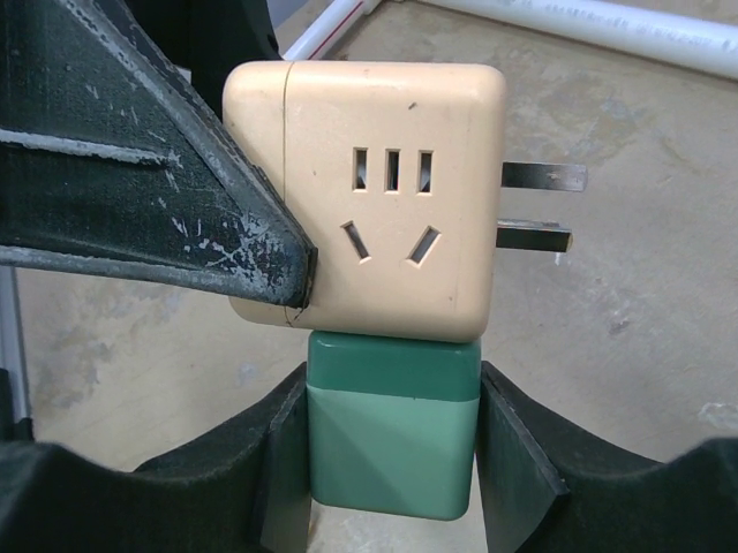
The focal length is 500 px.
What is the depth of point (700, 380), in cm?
23.0
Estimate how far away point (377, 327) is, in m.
0.10
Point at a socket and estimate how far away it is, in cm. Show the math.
Location: (368, 135)
Edge pixels: (351, 331), (366, 62)
Size in pixels = √((366 - 351)² + (331 - 62)²) = 269 px
Real size ≈ 5.4 cm
Depth = focal length × real size / size in pixels = 500 × 5.4 / 269 = 10.0 cm
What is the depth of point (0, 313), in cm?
48.2
